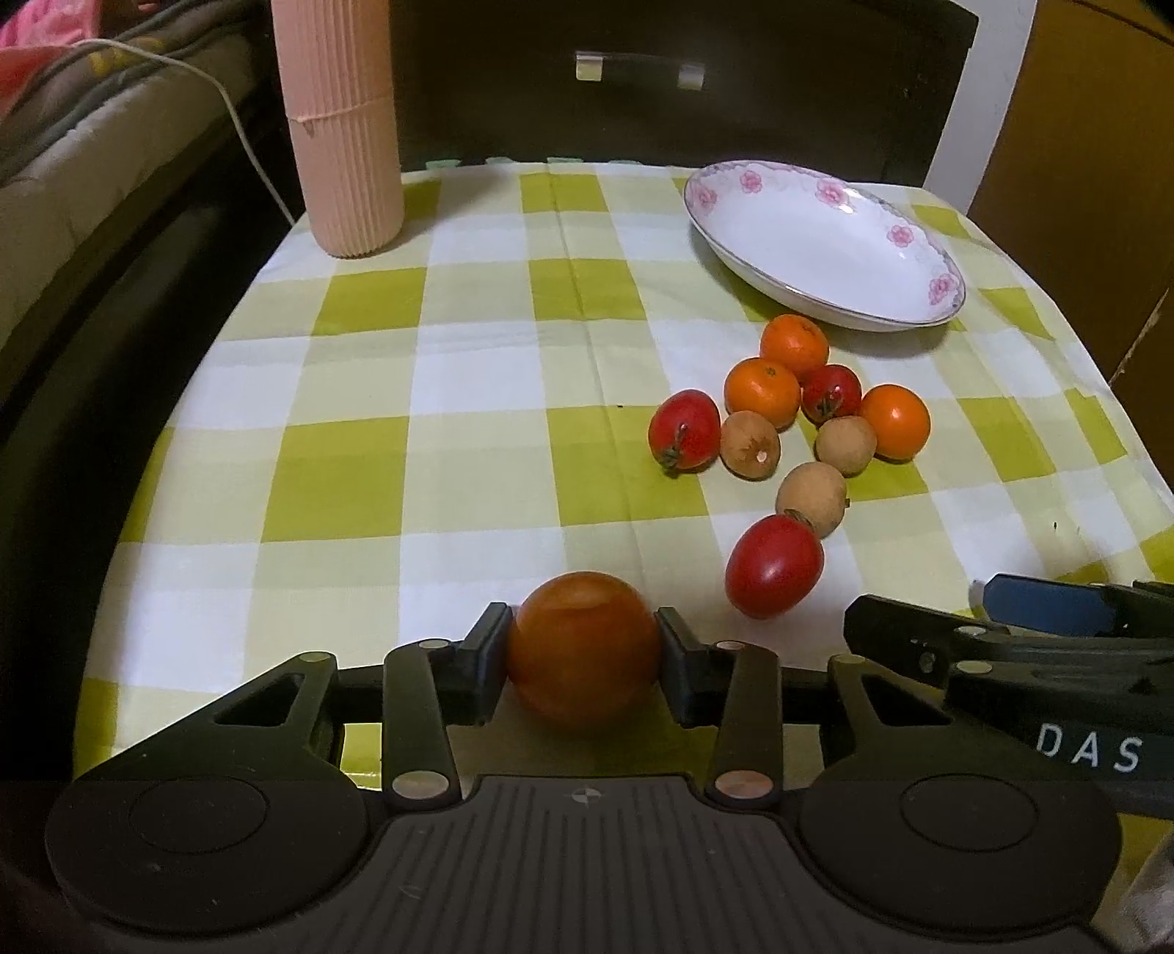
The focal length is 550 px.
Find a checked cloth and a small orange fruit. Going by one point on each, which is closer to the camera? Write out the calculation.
Checked cloth: pixel (439, 411), depth ≈ 21.9 cm
Small orange fruit: pixel (582, 660), depth ≈ 12.5 cm
Depths: 12.5 < 21.9
Closer: small orange fruit
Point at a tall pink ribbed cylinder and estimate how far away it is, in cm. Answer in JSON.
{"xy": [341, 124], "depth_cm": 20.7}
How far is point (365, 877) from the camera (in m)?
0.043
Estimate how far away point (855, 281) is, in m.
0.297
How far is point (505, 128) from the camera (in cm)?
34.0
